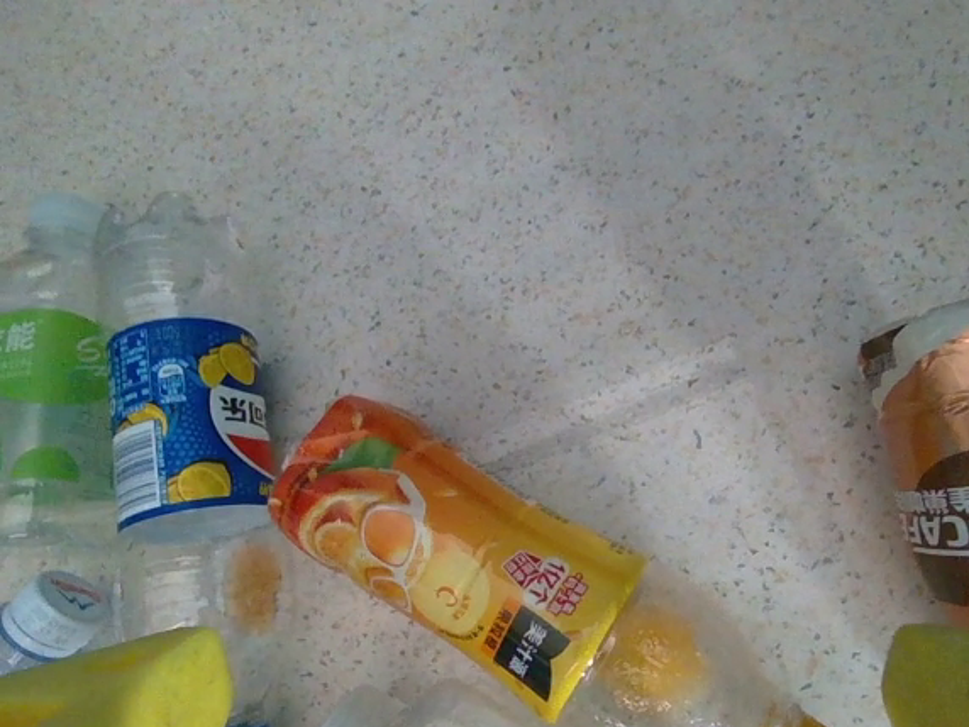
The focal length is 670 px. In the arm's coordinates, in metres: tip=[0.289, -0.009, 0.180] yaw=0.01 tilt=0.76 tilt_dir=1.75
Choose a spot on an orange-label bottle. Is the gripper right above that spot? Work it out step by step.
Orange-label bottle: at (526, 588)
Where the gripper would land: (611, 634)
Offset right in the image ~ -0.026 m
Offset up in the image ~ 0.013 m
Image right, in the arm's axes = (cos(yaw), sin(yaw)) = (cos(0.01), sin(0.01)) = (1.000, 0.010)
Image up, in the arm's axes = (-sin(yaw), cos(yaw)) = (-0.010, 1.000)
Move = offset right * image right + offset up * image up = -0.026 * (1.000, 0.010) + 0.013 * (-0.010, 1.000) = (-0.026, 0.013) m
Target = tip + move = (0.289, -0.009) + (-0.026, 0.013) = (0.263, 0.004) m
Length of the move = sqrt((-0.026)**2 + 0.013**2) = 0.029 m
Lined up (within 0.02 m)? 0.029 >= 0.02, so no
